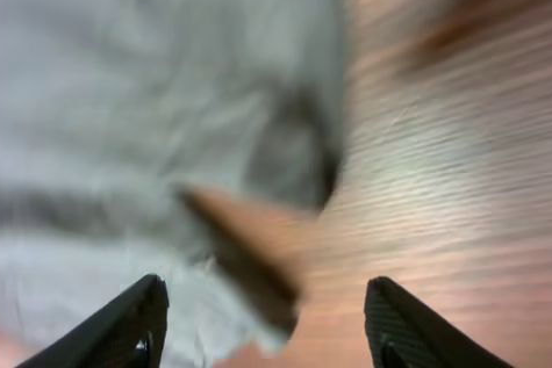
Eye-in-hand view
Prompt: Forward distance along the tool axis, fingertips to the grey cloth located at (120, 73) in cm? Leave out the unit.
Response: 8.8

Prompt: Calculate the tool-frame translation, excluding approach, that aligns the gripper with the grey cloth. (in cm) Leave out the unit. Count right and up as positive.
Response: -6.2, 3.7

